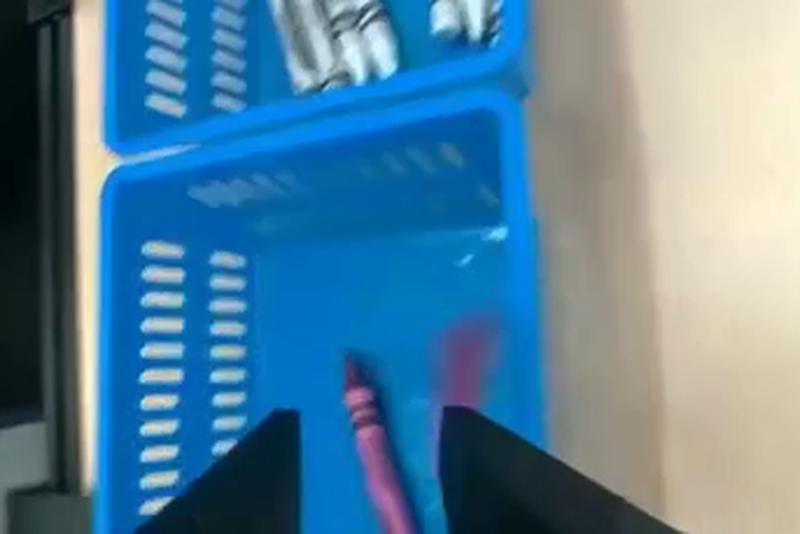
lateral move to align with the pink crayon near (x=383, y=479) (inches; use signs: + is right) = +0.4
vertical error from the gripper's centerline to the pink crayon near (x=383, y=479), wrist view (inches; use signs: + is down) = +2.3
the pink crayon near (x=383, y=479) range from camera (inches) = 7.9
